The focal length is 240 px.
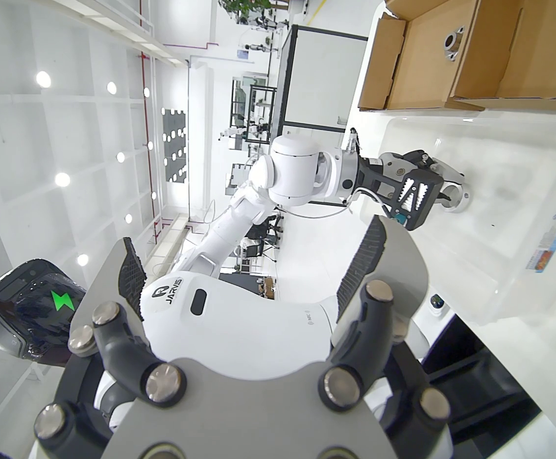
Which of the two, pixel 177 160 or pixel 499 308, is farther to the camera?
pixel 177 160

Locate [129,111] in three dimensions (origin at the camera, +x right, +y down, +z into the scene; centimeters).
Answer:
(-339.6, -268.3, 492.3)

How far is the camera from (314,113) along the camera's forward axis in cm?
102.1

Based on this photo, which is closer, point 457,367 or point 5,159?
point 457,367

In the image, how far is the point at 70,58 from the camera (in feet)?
10.98

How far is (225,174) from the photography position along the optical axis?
6.39m

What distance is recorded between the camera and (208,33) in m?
5.23

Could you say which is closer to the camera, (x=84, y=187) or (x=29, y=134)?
(x=29, y=134)

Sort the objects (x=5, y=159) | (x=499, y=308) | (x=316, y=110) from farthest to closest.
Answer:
(x=5, y=159), (x=316, y=110), (x=499, y=308)

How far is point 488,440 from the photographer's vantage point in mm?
594

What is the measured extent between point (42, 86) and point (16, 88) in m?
0.42

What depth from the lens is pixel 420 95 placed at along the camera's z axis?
1.610 ft

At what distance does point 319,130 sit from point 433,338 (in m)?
0.91

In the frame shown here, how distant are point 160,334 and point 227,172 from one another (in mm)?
6371

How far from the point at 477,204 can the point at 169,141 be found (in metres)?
6.93

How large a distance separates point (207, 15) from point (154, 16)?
1.29 m

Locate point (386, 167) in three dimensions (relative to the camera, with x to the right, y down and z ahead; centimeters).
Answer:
(15.5, -8.9, 35.2)

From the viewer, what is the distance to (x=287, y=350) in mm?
413

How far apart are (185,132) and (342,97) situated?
604.0 centimetres

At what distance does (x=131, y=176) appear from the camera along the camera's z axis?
17.317 ft

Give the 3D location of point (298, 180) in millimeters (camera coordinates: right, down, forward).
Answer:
(27, -74, 363)

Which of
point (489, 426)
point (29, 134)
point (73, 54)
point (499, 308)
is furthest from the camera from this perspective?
point (73, 54)

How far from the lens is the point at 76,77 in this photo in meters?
3.52
